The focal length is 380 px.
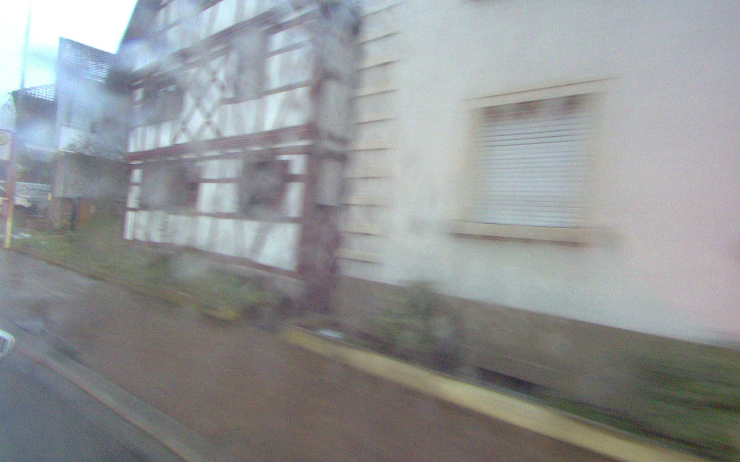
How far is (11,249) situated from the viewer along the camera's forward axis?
9579 mm

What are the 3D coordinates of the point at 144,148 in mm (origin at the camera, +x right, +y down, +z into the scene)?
(-6146, -2430, 10296)

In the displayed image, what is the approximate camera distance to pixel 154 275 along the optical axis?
7.04 metres

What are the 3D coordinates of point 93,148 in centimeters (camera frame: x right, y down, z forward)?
(-875, -281, 1198)

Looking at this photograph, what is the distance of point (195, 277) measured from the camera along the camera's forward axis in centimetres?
696

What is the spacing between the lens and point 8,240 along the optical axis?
1049 cm

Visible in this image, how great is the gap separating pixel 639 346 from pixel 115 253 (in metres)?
10.4

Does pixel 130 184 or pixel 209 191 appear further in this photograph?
pixel 130 184

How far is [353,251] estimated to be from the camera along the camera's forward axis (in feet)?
17.6

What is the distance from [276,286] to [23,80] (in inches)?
354

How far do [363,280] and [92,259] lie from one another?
21.6 ft

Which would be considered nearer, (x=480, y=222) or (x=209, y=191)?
(x=480, y=222)

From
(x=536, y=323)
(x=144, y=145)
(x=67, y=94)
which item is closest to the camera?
(x=536, y=323)

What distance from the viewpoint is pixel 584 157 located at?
3.78 metres

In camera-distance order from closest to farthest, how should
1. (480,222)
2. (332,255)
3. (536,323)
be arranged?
1. (536,323)
2. (480,222)
3. (332,255)

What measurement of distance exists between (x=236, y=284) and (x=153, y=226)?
14.9 ft

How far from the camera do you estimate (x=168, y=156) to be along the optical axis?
968 cm

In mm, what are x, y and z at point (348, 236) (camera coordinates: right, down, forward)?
(-342, -75, 5558)

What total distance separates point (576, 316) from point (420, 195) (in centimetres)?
214

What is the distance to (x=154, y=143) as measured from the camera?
9.96 metres

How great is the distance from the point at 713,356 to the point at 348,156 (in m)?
5.45

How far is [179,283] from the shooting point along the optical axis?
6.73 m
